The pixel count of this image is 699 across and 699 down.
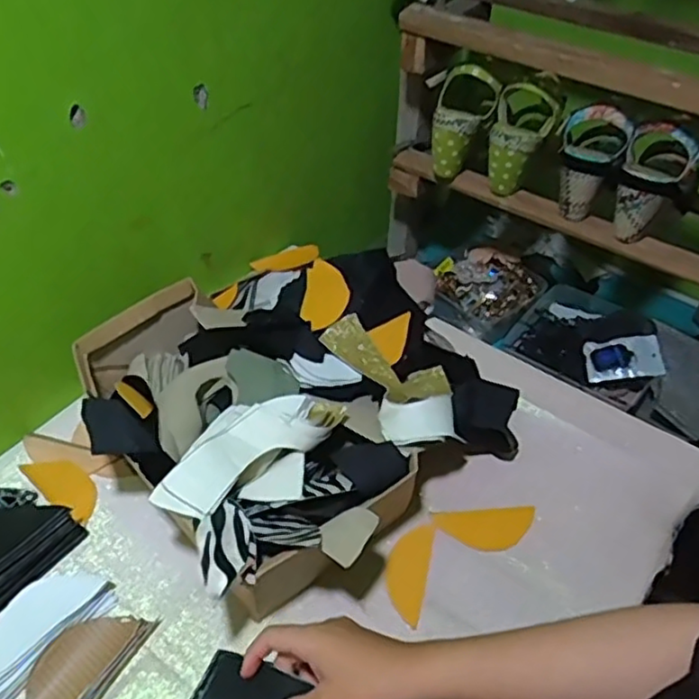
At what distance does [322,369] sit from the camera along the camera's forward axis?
2.271ft

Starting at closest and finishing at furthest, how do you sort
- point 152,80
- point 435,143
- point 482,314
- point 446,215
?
point 152,80 < point 435,143 < point 482,314 < point 446,215

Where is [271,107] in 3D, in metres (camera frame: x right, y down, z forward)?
(-0.095, -0.294, 0.797)

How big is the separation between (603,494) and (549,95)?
1.569 ft

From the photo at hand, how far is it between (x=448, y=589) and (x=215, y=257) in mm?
485

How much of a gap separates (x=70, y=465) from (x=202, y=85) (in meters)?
0.422

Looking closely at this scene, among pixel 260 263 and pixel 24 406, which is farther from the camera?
pixel 260 263

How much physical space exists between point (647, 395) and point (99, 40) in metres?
0.766

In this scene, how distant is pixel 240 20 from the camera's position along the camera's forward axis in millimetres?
696

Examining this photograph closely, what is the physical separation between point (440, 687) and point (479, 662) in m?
0.031

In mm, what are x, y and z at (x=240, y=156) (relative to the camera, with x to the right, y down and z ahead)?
(-131, -231, 784)

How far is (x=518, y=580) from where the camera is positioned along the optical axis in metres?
0.628

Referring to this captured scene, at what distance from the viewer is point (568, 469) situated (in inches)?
28.20

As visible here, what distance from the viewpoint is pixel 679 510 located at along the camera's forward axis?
2.270 feet

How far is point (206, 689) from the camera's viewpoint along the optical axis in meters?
0.503

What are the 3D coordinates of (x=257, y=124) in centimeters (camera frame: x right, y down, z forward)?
(-11.1, -26.9, 78.4)

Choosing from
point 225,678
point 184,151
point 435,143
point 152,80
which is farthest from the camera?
point 435,143

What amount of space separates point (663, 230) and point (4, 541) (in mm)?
807

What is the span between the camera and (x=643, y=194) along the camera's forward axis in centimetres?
75.1

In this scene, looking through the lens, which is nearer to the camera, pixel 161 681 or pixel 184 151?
pixel 161 681

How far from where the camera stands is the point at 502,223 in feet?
4.134

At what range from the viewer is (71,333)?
68.7 centimetres

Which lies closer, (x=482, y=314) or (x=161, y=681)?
(x=161, y=681)
